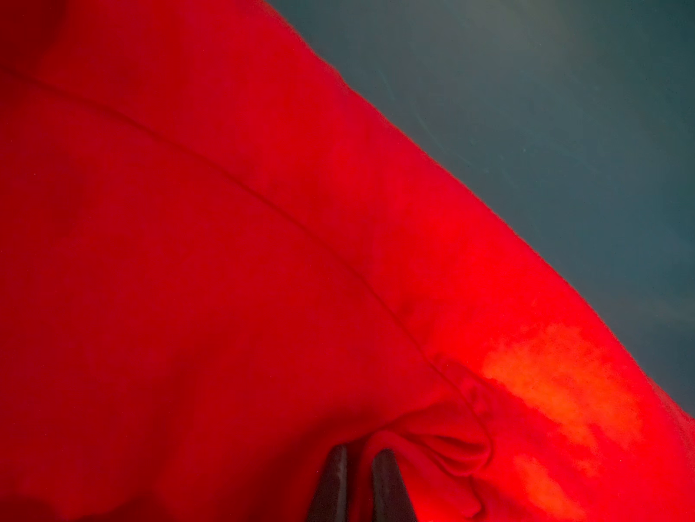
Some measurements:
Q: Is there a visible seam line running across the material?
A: Yes, a seam line runs across it.
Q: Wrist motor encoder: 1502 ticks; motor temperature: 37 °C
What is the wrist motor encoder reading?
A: The wrist motor encoder reads 1502 ticks.
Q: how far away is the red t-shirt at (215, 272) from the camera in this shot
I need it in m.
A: 0.088 m
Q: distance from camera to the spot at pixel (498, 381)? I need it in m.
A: 0.102 m
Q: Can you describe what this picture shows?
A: A close-up from a gripper's camera shows a piece of red fabric with a seam, bunched up near two dark gripper tips, on a dull blue-grey surface.
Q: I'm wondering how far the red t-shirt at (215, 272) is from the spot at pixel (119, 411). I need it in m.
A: 0.043 m
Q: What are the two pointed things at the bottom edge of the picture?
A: They are the dark tips of the gripper's fingers.
